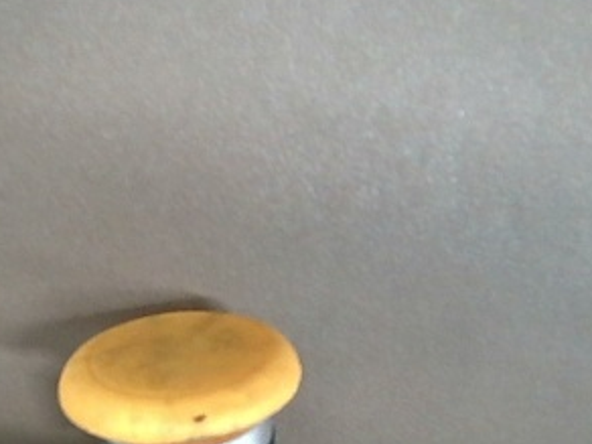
camera-to-point at 232,410 distance: 5 in
greater camera distance (the point at 424,351, the point at 63,13): the point at 424,351
real distance the point at 365,309 to the point at 63,13: 3 in
the point at 232,410 → the point at 471,345 length: 3 in
depth at the point at 471,345: 7 in
the point at 365,309 camera range: 6 in
